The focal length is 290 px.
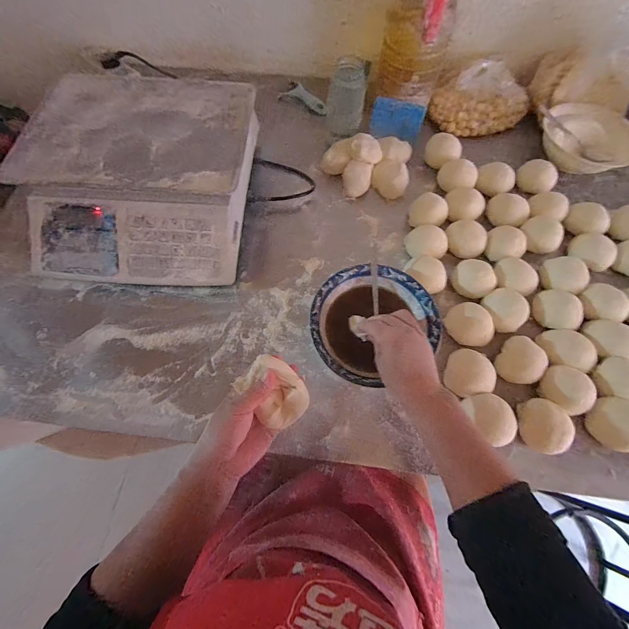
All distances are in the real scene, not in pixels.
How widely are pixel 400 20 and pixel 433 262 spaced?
1.393 ft

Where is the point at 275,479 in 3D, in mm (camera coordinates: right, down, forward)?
(-71, 304, 540)

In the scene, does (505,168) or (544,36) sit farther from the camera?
(544,36)

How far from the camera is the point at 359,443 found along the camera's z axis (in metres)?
0.393

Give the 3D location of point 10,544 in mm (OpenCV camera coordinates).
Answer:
(-1172, 888, 1134)

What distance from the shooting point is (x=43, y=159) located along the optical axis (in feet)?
1.532

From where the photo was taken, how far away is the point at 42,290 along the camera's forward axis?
0.458 metres

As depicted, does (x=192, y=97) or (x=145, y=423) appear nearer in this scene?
(x=145, y=423)

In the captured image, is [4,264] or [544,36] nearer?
[4,264]

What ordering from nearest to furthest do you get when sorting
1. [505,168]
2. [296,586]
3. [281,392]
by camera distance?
[296,586] < [281,392] < [505,168]

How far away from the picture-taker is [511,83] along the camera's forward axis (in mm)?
590

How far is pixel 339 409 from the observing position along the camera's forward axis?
0.405 meters

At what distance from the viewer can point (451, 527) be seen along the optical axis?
0.294 metres

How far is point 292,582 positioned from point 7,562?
63.83 inches

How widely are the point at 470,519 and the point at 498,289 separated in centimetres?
31.4

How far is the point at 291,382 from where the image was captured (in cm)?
32.5

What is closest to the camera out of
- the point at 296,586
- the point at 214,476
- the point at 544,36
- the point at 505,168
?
the point at 296,586

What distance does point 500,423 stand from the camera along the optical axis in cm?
36.3

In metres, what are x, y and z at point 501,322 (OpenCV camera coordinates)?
(0.275, 0.012, 0.432)

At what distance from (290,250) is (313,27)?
48.9 centimetres

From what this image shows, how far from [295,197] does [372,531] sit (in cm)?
57.4

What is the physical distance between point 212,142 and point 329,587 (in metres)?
0.588

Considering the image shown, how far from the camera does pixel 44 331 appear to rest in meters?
0.442
